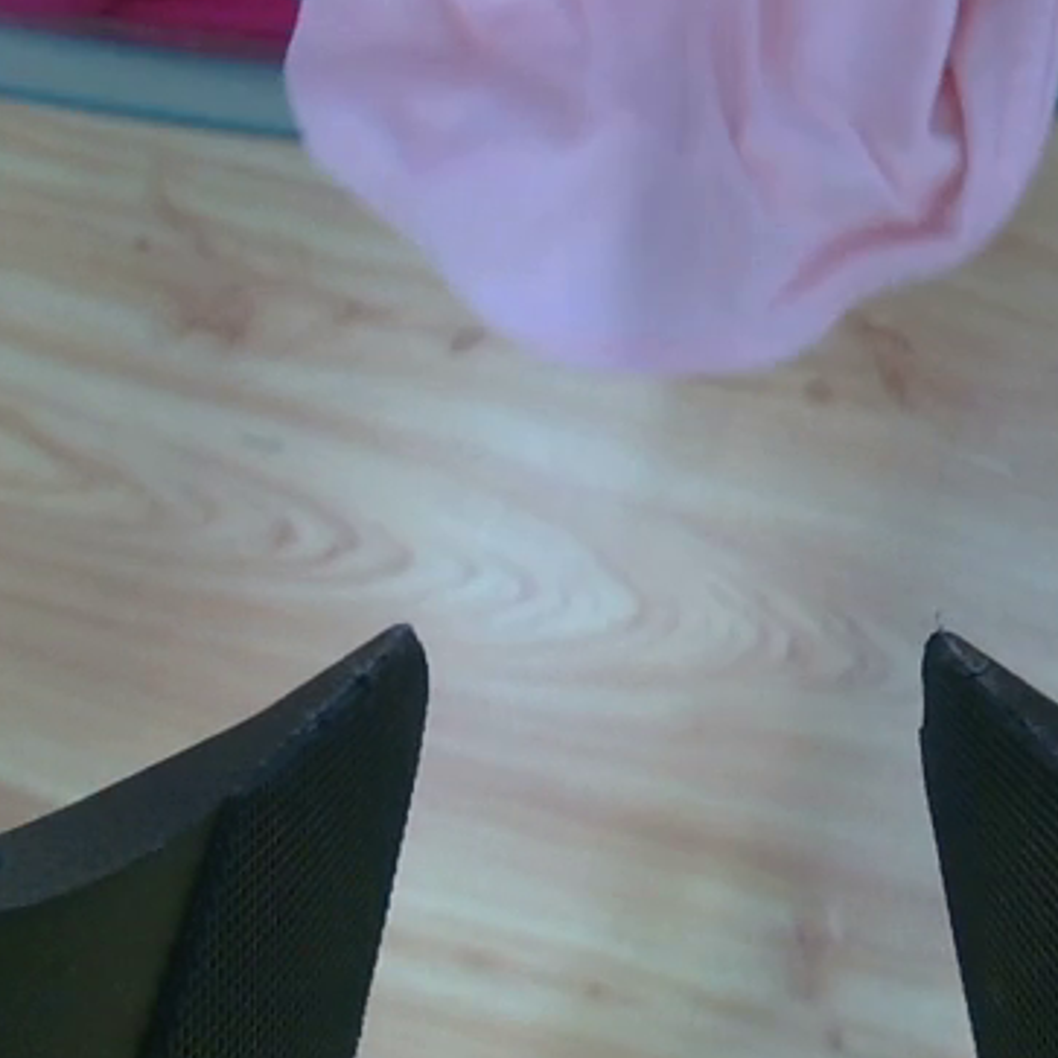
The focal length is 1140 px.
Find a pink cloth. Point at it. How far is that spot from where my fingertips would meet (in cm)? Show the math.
Where the fingertips would meet: pixel (669, 666), depth ≈ 14.9 cm
Pink cloth: pixel (695, 77), depth ≈ 21.2 cm
Forward = object depth - fingertip depth = 21.2 - 14.9 = 6.3 cm
Right of the fingertips ≈ 0.4 cm
Down from the fingertips ≈ -10.1 cm
Straight-line distance = sqrt(forward^2 + right^2 + down^2) = sqrt(6.3^2 + 0.4^2 + (-10.1)^2) = 11.9 cm
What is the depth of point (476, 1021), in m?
0.36
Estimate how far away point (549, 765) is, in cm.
33.7
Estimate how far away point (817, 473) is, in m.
0.31
